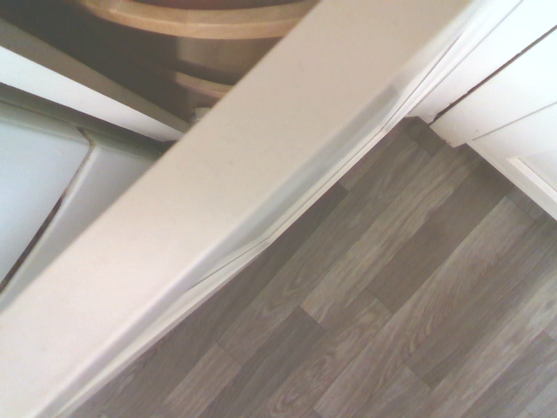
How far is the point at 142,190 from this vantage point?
10.2cm

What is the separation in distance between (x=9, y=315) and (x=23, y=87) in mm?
400

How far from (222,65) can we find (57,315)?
0.698 meters

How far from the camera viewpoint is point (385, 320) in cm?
90.3

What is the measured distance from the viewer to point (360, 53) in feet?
0.319

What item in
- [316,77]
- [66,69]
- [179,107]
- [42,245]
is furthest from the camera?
[179,107]

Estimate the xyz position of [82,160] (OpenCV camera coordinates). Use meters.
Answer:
(-0.225, -0.049, 0.605)

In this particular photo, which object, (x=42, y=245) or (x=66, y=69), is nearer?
(x=66, y=69)

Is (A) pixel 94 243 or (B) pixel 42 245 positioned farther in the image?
(B) pixel 42 245

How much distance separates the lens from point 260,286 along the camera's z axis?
919 mm

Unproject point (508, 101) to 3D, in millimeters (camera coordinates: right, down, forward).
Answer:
(251, -113, 584)

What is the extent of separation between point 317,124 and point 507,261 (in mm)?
874

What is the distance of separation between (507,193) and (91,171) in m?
0.650

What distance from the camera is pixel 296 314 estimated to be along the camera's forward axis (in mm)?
916

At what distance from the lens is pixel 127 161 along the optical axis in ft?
2.300

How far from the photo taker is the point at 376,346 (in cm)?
90.5

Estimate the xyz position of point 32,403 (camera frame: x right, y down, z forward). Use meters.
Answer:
(-0.048, 0.039, 0.104)

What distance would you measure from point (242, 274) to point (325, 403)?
0.866 feet

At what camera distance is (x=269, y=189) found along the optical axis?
0.100m

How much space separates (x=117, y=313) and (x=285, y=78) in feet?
0.182

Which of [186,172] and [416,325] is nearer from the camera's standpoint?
[186,172]

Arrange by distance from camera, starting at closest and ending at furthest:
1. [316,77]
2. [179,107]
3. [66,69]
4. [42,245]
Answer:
1. [316,77]
2. [66,69]
3. [42,245]
4. [179,107]

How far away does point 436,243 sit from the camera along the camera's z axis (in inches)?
35.10
